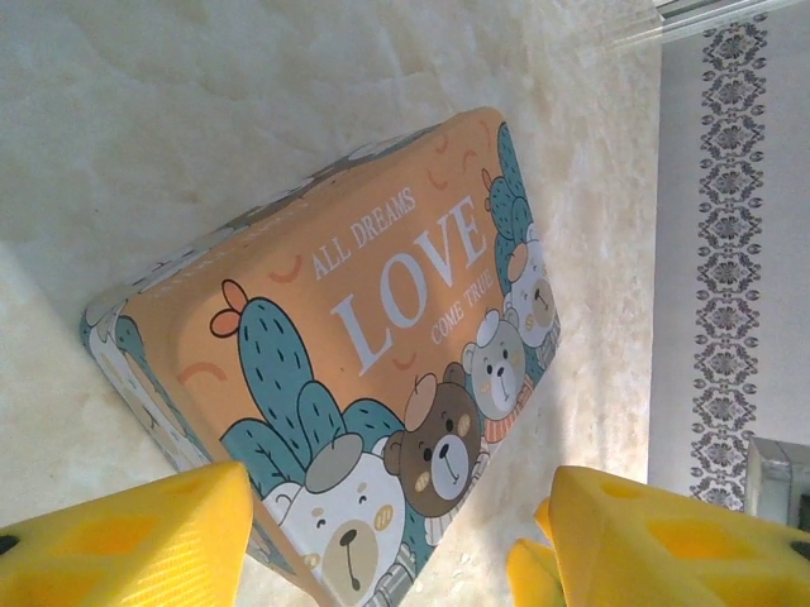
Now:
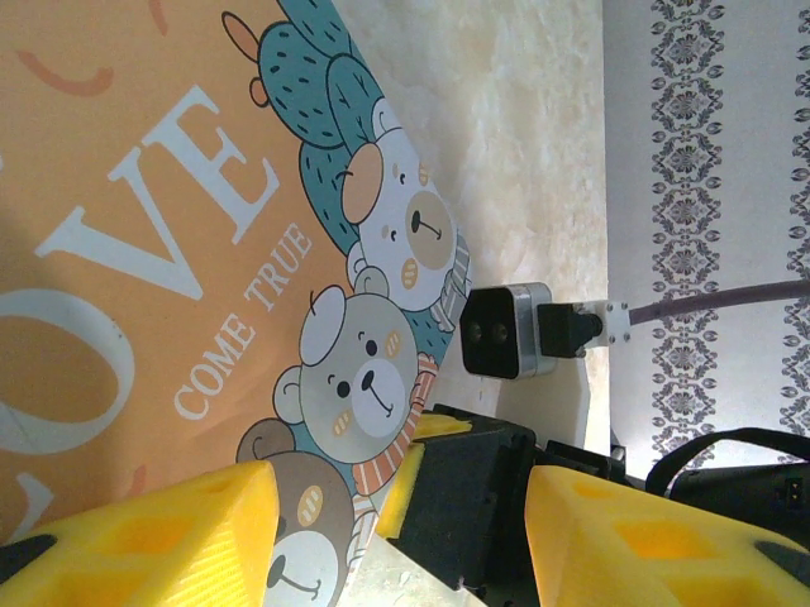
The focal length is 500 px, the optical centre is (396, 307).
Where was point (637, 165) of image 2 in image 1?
[683, 272]
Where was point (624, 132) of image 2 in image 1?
[673, 244]
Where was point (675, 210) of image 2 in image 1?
[716, 316]
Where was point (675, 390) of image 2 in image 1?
[712, 485]
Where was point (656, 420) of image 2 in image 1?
hidden
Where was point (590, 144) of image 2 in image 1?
[642, 249]
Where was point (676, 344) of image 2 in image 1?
[714, 440]
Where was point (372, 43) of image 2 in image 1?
hidden
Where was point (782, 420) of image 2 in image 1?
out of view
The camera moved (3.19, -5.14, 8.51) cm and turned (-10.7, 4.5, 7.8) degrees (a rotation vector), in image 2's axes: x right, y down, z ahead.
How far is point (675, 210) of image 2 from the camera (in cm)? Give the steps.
Match in image 1: (716, 316)
Lens distortion: small
Without the rotation = (716, 316) rotated by (10.7, -4.5, -7.8) degrees = (661, 184)
Shift in y = 184 - 210 = -26 px
Pixels from centre = 184 - 307 = -123 px
Depth = (focal length · move down - pixels from centre · move ahead) / shift = (500 · (-5.14) - (-123) · 8.51) / (-26) = (-2570 - (-1046.73)) / (-26) = -1523.27 / (-26) = 58.6 cm
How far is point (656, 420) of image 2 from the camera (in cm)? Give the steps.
Match in image 1: hidden, so can't triangulate
Depth ≈ 64.3 cm
